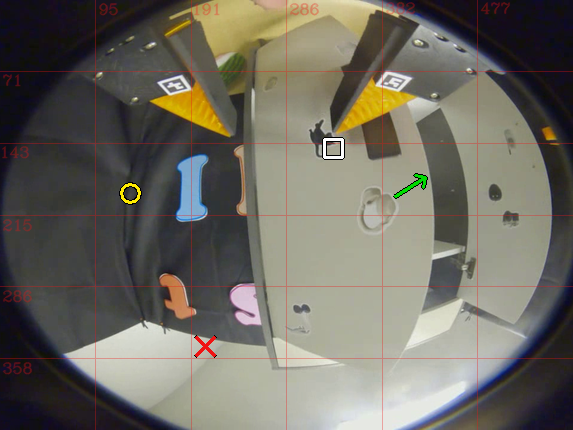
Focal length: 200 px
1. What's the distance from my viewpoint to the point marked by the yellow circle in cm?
About 75.1 centimetres
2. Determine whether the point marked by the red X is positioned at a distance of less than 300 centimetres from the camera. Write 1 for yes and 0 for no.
1
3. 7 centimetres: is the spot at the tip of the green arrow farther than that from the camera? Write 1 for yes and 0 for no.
1
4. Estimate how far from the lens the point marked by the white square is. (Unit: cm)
About 24.0 centimetres
